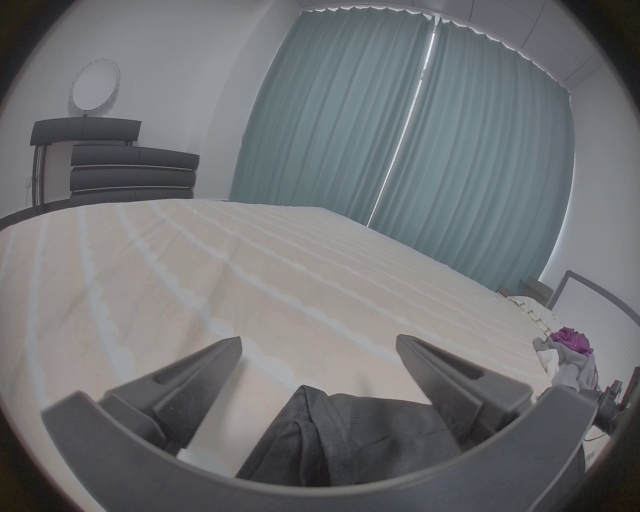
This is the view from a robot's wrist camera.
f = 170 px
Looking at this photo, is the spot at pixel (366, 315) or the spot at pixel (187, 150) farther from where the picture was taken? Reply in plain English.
The spot at pixel (187, 150) is the farther one.
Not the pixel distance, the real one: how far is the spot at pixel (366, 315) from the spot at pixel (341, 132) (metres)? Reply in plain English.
It comes to 1.57 m.
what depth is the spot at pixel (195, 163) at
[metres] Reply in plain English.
1.35 m or so.
